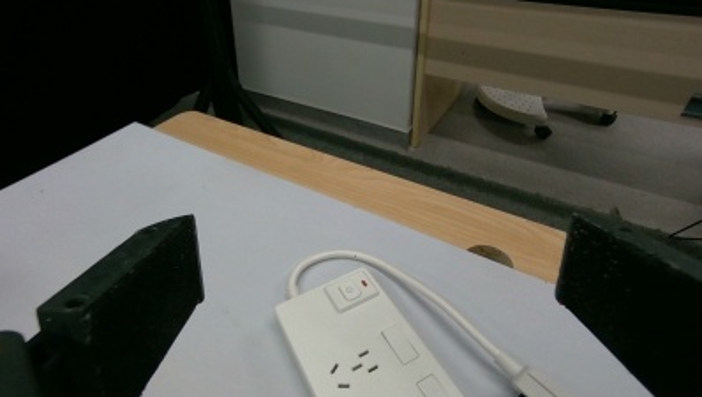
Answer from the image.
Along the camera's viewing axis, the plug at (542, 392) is 24 cm out.
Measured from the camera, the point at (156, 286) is 8 cm away.
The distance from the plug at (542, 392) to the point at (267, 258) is 25 cm.
